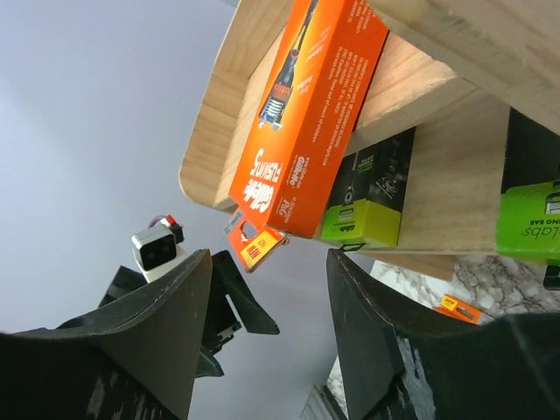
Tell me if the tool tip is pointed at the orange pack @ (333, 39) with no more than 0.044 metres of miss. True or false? False
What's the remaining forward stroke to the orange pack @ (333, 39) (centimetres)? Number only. 6.6
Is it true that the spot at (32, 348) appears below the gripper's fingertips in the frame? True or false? True
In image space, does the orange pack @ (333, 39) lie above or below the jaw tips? Above
